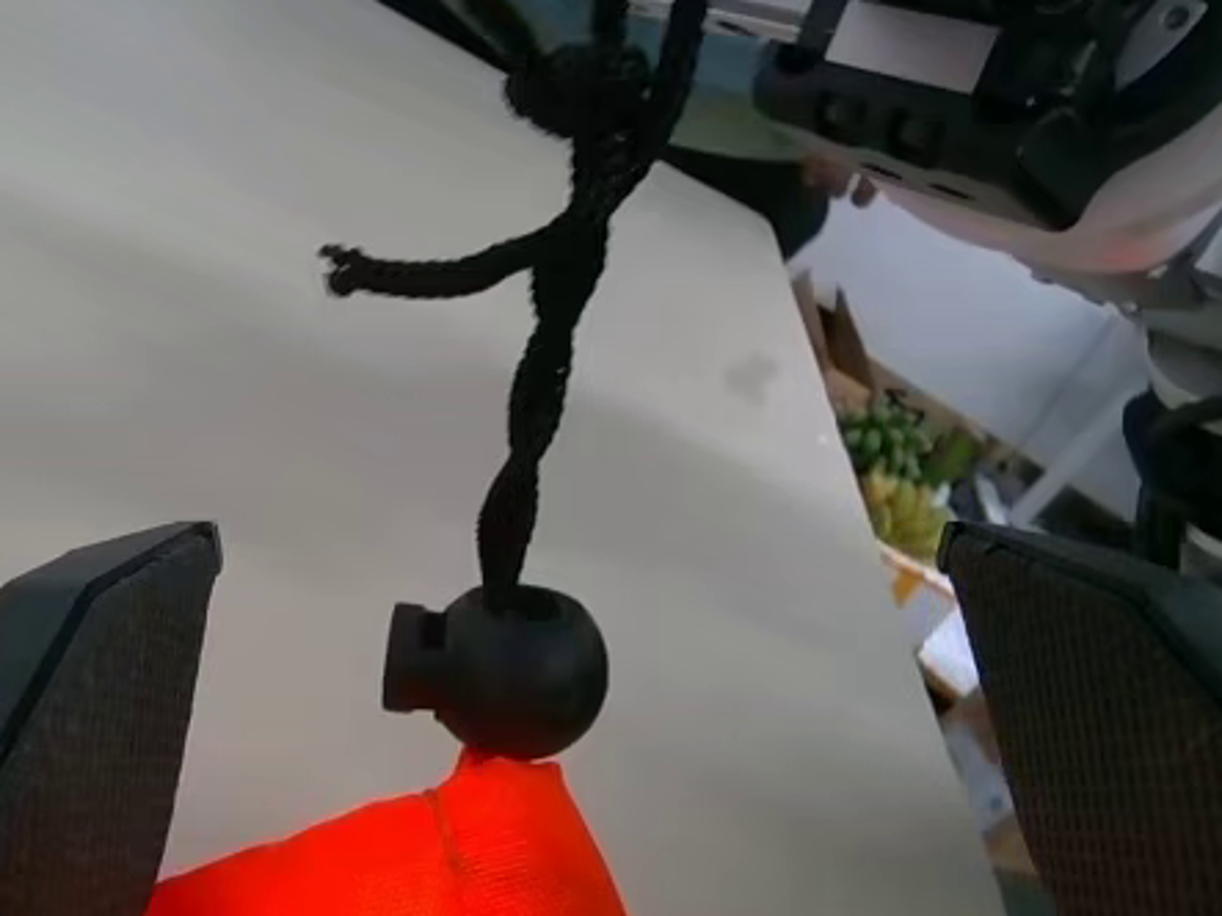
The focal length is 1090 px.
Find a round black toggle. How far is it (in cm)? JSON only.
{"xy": [497, 669], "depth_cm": 11.6}
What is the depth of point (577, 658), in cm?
11.8
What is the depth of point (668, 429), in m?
0.382
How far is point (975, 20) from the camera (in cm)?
13.0
